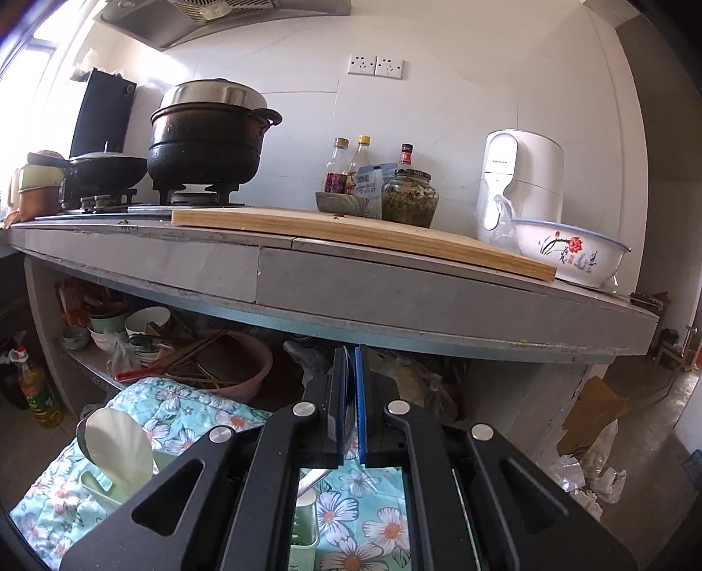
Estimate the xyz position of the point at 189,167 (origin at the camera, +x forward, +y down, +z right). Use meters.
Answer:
(0.409, -0.233, -0.300)

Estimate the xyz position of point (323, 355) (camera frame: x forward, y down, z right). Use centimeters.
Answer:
(61.5, 15.1, -5.7)

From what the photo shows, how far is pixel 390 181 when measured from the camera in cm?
55.5

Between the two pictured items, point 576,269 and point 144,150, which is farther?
point 144,150

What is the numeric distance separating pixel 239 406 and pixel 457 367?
1.711 ft

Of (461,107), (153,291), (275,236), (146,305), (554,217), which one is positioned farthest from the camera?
(146,305)

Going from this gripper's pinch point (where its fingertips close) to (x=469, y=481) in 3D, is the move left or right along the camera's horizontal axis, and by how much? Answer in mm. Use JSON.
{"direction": "right", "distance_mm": 33}

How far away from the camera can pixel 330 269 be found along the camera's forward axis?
0.242 m

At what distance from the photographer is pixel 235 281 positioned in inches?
9.99

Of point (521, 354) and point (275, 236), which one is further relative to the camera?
point (521, 354)

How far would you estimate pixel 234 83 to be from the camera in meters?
0.390

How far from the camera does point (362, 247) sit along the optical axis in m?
0.244

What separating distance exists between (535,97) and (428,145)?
50.5 centimetres

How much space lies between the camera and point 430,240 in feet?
0.799

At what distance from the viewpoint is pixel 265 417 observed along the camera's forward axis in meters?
0.359

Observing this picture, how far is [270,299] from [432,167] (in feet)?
2.221

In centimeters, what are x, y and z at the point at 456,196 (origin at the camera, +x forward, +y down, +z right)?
(73.0, -28.2, 32.4)

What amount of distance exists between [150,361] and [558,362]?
2.846ft

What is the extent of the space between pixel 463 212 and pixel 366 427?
79.8 centimetres

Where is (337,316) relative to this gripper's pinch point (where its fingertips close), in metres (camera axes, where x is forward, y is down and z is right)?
(0.123, -0.012, -0.011)

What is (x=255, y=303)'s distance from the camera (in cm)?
25.9

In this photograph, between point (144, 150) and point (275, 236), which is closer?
point (275, 236)

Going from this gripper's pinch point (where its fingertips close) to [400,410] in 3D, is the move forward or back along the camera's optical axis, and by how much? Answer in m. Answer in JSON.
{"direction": "back", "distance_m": 0.052}

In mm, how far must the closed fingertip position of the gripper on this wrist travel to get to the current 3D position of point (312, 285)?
130

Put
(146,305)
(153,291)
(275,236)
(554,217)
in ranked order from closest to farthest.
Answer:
(275,236)
(153,291)
(554,217)
(146,305)

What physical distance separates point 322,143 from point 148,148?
0.771m

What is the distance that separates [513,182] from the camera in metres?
0.453
